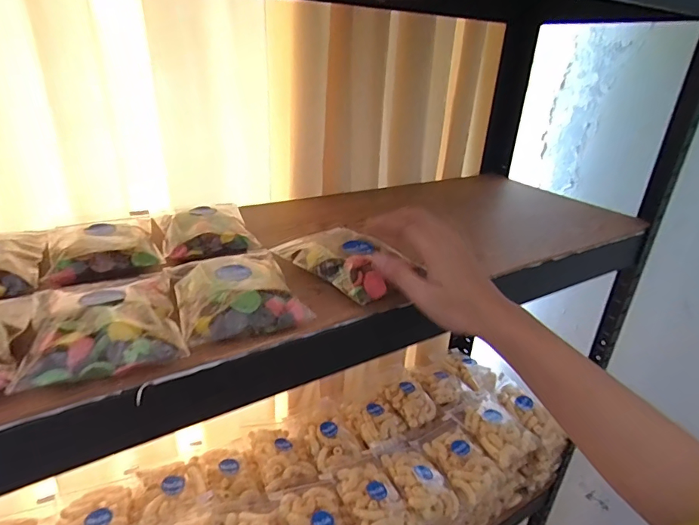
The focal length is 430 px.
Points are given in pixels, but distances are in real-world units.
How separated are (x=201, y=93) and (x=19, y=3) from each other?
18.6 cm

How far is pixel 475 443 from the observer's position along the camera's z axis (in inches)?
27.40

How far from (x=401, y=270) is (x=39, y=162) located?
1.416 feet

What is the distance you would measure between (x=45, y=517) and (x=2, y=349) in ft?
1.41

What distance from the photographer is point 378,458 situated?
67.0 cm

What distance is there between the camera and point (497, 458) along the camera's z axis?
2.151 ft

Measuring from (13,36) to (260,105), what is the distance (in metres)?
0.26

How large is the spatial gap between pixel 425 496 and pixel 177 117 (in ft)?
1.99

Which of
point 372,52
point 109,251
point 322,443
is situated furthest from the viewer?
point 322,443

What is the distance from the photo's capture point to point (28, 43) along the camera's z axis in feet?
1.46

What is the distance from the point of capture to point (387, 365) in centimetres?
89.5

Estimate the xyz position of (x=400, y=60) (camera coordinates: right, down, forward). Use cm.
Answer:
(8.0, -31.4, 66.9)

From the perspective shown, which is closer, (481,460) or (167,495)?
(167,495)

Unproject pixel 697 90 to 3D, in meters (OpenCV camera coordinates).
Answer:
(0.420, -0.207, 0.513)

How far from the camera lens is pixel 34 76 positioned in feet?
1.50

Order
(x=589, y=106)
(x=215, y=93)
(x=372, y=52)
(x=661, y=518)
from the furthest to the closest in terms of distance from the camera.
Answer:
(x=589, y=106) > (x=372, y=52) > (x=215, y=93) > (x=661, y=518)

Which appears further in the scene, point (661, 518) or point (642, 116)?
point (642, 116)

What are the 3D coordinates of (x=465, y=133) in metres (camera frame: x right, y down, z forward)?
(0.211, -0.234, 0.779)

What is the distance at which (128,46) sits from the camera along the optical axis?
488mm

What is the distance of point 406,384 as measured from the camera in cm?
78.9

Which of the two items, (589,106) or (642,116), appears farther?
(589,106)

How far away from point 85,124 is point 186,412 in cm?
58.4

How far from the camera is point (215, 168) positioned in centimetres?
58.0
